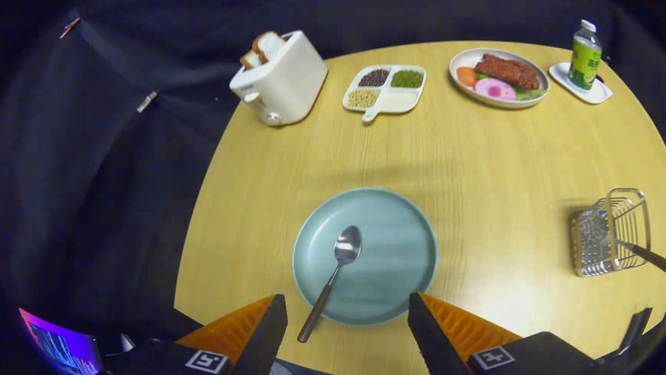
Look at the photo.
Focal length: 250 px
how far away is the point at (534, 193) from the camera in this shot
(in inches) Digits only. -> 10
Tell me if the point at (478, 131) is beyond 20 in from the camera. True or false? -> False.
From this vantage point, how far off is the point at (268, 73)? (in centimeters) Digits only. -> 41
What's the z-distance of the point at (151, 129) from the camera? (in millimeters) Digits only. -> 780
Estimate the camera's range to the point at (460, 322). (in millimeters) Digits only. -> 91
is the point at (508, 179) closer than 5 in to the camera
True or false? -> False.
